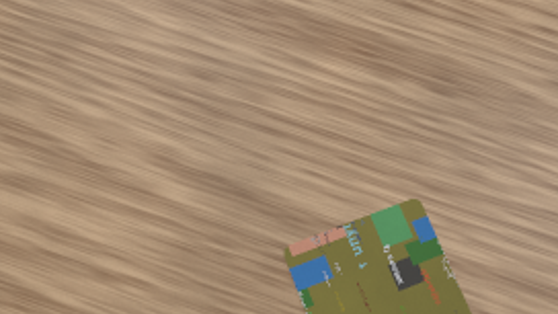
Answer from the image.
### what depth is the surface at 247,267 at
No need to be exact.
By my estimate, the surface at 247,267 is 0.31 m from the camera.

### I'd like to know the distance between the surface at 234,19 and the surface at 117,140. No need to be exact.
The surface at 234,19 and the surface at 117,140 are 0.07 m apart.

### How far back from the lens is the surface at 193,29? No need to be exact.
The surface at 193,29 sits 0.35 m from the camera.

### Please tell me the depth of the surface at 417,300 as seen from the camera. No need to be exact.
Seen from the camera, the surface at 417,300 lies at a depth of 0.30 m.

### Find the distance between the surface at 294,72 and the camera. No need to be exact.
The surface at 294,72 sits 0.34 m from the camera.

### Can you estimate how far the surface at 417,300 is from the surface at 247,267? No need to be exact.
Straight-line distance, the surface at 247,267 to the surface at 417,300: 0.06 m.

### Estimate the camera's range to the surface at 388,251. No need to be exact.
The distance from the camera to the surface at 388,251 is 0.31 m.

